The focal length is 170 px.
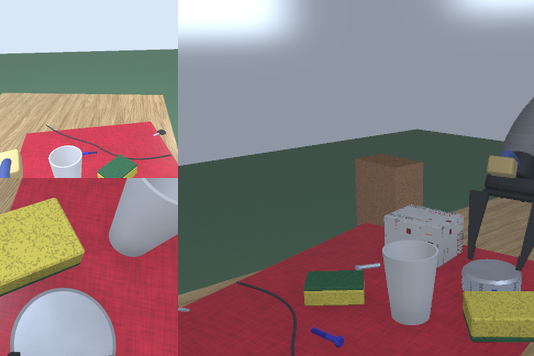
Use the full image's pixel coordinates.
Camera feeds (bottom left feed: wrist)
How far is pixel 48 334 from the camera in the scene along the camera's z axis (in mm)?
129

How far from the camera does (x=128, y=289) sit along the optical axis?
0.195 meters

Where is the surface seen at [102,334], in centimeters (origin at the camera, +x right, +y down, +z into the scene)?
(1.1, 5.4, 13.8)

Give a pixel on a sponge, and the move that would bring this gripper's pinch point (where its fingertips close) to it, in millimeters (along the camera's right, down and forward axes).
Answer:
(15, 249), offset (-51, -81, 28)

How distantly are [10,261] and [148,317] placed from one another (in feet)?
0.494

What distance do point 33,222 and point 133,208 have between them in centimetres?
9.4

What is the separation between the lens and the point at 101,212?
0.227 metres

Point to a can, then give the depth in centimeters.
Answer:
(63, 326), 13.4 centimeters

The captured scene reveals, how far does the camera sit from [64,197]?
22.5cm

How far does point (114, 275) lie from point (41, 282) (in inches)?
3.27

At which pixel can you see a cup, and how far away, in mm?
(159, 212), 130 mm

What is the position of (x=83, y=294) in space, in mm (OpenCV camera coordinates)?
(-5, 24, 148)

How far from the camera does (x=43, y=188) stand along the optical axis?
225mm

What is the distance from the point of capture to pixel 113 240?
0.201 m

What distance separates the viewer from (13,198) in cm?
21.1

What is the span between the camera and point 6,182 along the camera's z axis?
0.218 metres
